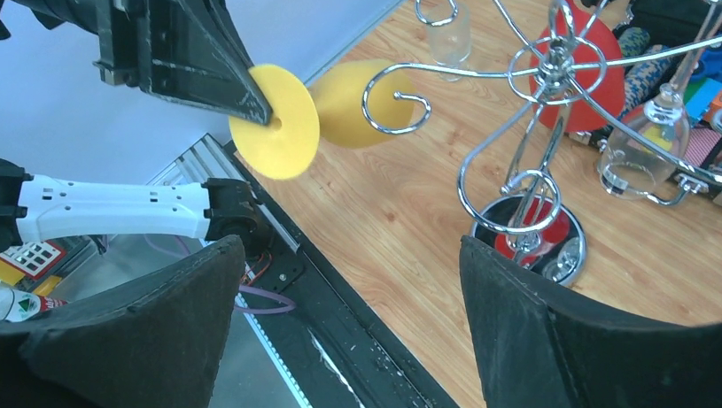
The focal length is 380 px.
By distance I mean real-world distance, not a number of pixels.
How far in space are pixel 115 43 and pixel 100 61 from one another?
0.015m

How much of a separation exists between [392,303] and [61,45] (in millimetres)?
619

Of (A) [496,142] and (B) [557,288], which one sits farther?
(A) [496,142]

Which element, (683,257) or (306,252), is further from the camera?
(306,252)

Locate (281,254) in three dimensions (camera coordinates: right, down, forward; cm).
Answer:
(-12.8, 8.1, 61.1)

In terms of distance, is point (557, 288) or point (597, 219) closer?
point (557, 288)

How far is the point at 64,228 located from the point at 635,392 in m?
0.521

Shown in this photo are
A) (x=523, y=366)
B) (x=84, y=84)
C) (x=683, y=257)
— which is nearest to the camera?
(x=523, y=366)

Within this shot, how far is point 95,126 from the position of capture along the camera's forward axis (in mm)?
658

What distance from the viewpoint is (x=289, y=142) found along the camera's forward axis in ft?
0.817

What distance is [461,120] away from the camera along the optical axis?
0.630 m

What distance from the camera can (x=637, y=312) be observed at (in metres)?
0.439

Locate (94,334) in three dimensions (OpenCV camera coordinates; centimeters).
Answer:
(-4.8, 2.4, 6.9)

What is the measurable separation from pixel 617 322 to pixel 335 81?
0.247 m

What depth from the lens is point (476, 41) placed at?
696 millimetres

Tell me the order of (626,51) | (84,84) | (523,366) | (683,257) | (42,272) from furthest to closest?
1. (42,272)
2. (84,84)
3. (626,51)
4. (683,257)
5. (523,366)

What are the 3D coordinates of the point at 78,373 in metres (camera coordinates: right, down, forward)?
(-0.049, 0.029, 0.066)

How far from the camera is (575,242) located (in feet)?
1.562

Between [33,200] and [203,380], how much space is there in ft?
1.389

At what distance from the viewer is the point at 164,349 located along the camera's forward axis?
93 mm

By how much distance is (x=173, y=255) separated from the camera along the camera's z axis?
687 millimetres

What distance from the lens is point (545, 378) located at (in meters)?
0.076

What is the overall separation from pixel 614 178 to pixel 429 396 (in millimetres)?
324
